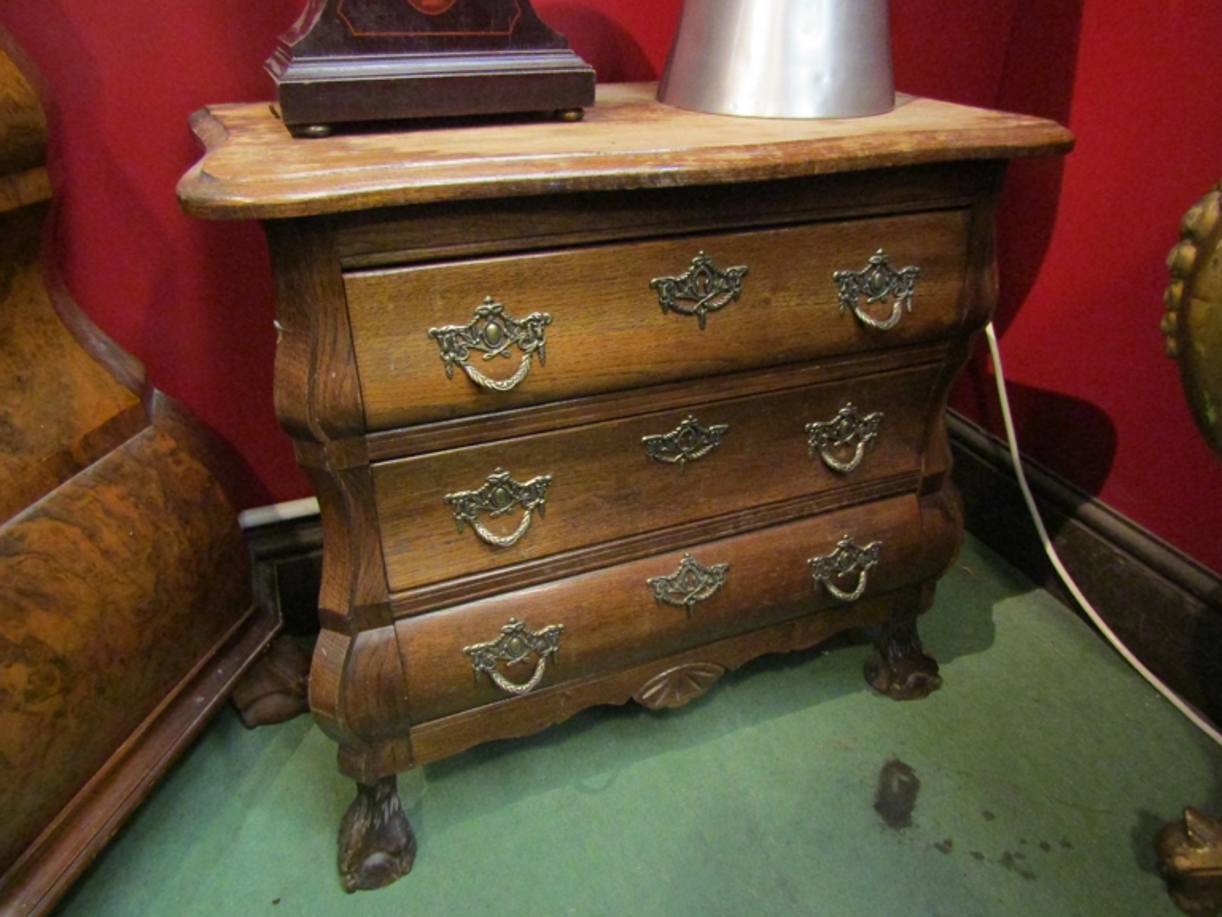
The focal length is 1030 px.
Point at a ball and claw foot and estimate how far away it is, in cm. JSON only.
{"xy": [374, 838], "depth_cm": 106.0}
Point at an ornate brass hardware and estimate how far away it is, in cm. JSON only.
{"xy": [492, 343], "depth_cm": 86.0}
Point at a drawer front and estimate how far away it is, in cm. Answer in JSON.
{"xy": [632, 320], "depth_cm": 90.2}
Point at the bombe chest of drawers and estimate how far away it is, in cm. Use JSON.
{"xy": [611, 405], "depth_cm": 93.7}
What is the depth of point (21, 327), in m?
1.020
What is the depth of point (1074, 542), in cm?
141.7
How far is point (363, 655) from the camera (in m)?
0.950
